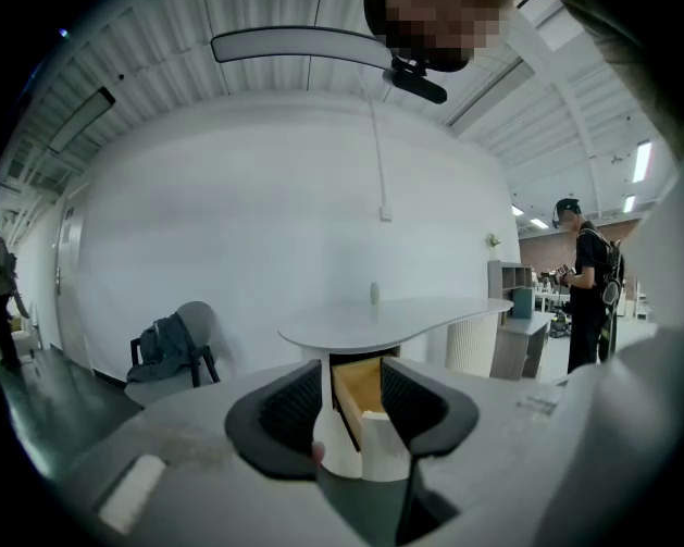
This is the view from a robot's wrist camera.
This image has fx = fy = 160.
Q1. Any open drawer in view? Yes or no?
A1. yes

